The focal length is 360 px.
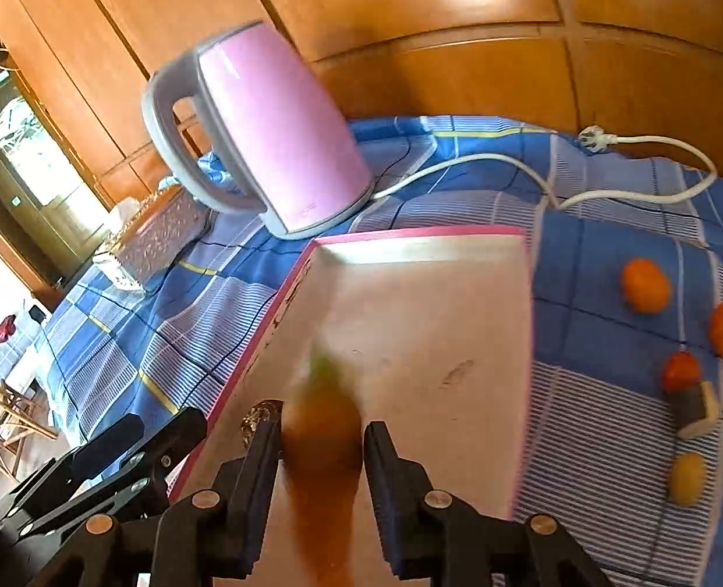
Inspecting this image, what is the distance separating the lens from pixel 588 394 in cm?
17.8

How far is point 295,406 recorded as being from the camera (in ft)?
0.76

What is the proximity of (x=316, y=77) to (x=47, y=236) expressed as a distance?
416.0 cm

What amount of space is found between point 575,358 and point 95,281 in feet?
2.88

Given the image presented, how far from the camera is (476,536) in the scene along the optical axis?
0.199 feet

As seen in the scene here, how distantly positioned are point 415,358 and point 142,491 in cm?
18.1

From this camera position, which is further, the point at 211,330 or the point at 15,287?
the point at 15,287

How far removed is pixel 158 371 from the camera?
309 mm

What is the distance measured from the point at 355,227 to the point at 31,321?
2.25 m

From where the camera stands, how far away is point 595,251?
0.24 m

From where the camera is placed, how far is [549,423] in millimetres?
175

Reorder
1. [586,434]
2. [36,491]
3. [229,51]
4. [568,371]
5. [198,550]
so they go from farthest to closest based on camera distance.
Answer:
[229,51], [568,371], [586,434], [36,491], [198,550]

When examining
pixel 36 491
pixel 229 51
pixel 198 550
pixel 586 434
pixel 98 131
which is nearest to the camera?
pixel 198 550

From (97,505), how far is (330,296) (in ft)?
0.79

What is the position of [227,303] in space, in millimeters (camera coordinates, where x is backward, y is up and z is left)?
(-353, -9, 138)

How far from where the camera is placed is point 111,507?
0.263ft

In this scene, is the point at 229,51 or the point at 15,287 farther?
the point at 15,287

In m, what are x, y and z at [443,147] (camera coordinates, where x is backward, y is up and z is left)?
(-0.442, 0.195, -0.112)

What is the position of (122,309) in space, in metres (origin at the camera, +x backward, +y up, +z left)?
(-0.480, -0.016, 0.379)

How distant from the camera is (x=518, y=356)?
0.21 m

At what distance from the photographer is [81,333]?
0.49 metres

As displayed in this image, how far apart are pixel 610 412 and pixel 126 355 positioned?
491 mm
